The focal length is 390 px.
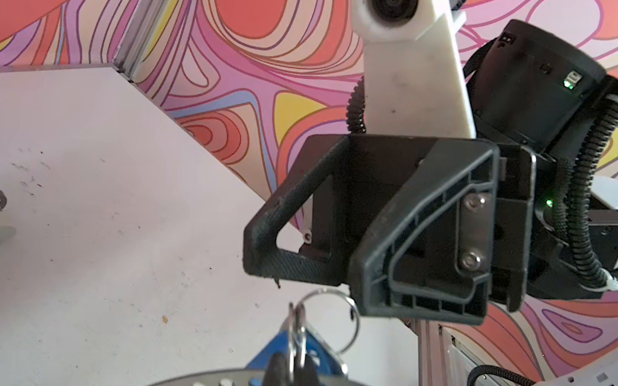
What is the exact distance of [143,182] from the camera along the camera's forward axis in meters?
0.526

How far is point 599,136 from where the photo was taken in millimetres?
179

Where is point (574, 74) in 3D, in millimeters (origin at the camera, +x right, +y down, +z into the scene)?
(131, -56, 198)

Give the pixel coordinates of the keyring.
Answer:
(357, 323)

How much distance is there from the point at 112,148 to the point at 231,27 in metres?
0.312

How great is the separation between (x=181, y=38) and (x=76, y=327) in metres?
0.554

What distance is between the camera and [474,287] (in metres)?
0.155

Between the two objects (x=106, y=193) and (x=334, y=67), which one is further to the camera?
(x=334, y=67)

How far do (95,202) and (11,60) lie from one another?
286mm

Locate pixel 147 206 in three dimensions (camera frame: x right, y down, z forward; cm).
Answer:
(-20.9, 1.5, 49.9)

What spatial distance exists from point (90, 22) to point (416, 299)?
2.314 ft

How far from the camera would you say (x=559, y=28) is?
569 mm

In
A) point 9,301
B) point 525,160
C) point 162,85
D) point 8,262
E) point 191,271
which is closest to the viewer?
point 525,160

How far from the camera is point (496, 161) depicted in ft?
0.484

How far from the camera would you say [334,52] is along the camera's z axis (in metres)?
0.661

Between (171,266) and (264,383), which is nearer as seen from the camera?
(264,383)

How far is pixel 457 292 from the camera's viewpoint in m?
0.149

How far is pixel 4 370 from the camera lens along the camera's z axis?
28.8cm
